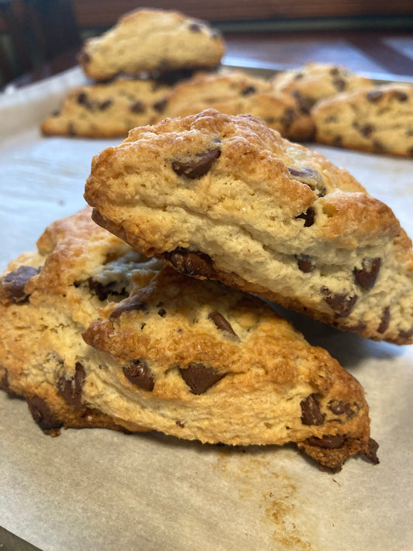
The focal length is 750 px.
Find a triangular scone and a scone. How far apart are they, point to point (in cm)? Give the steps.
Triangular scone: pixel (152, 46), depth ~ 46.5 cm
Scone: pixel (241, 102), depth ~ 43.7 cm
Difference across the image ~ 6.8 cm
Depth difference = 46.5 - 43.7 = 2.8 cm
Total distance = sqrt(difference across the image**2 + depth difference**2) = sqrt(6.8**2 + 2.8**2) = 7.4 cm
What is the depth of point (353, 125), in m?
0.428
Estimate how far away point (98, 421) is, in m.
0.280
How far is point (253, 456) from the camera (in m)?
0.274
